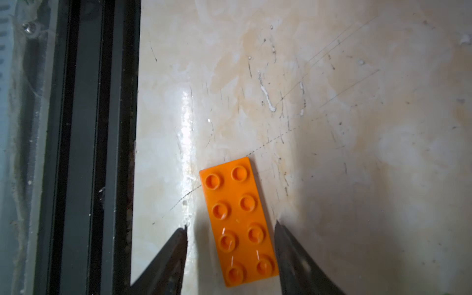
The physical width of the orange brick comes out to 31 millimetres.
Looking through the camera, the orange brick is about 95 millimetres away.
